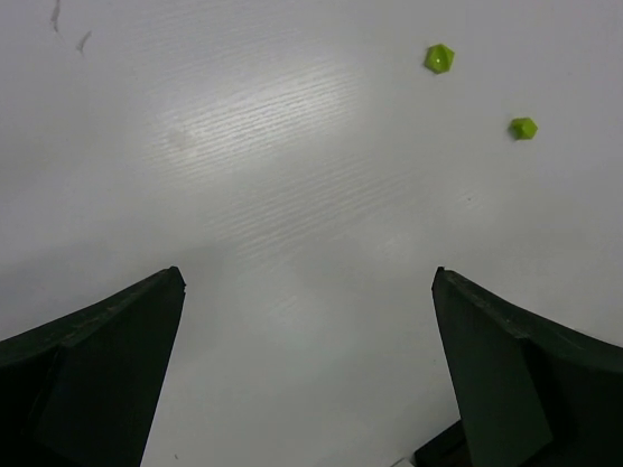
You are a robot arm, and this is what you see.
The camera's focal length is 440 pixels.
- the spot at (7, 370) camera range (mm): 71
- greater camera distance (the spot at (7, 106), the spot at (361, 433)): spot at (361, 433)
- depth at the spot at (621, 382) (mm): 54
